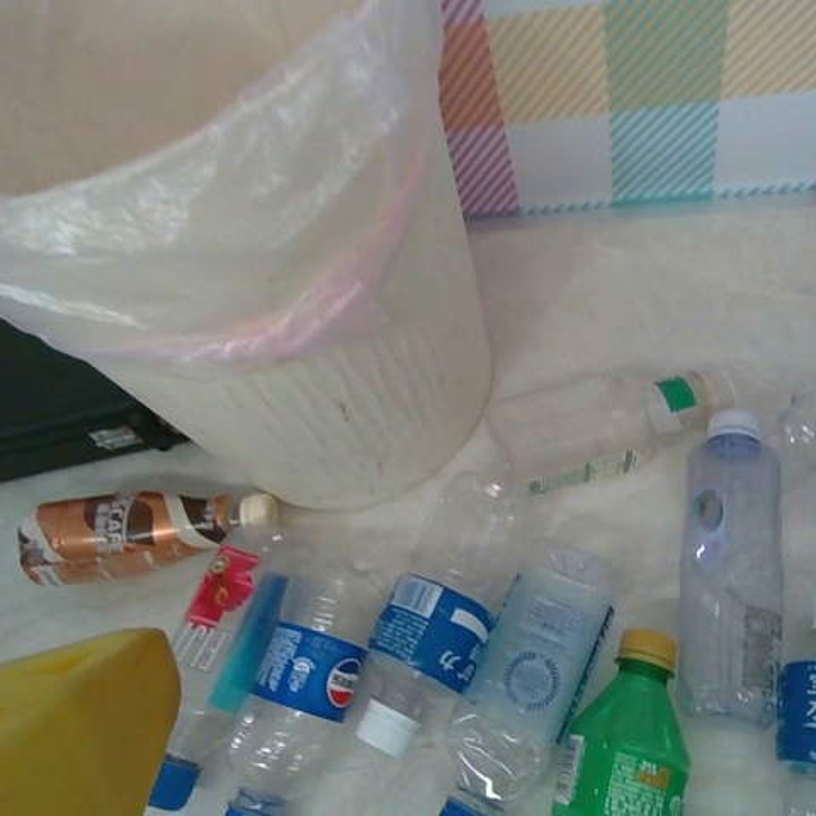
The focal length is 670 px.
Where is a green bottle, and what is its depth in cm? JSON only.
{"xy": [626, 748], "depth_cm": 31.3}
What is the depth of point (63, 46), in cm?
38.1
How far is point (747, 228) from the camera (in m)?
0.554
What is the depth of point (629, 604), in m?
0.409
